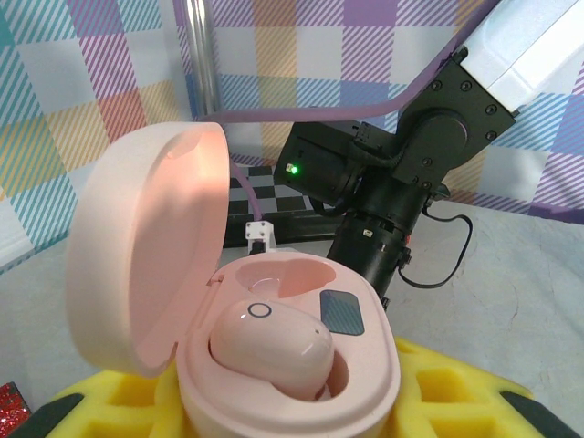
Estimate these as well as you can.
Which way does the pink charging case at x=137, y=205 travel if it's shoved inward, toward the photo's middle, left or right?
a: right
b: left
a
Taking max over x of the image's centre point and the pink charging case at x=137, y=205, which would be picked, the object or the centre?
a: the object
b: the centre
b
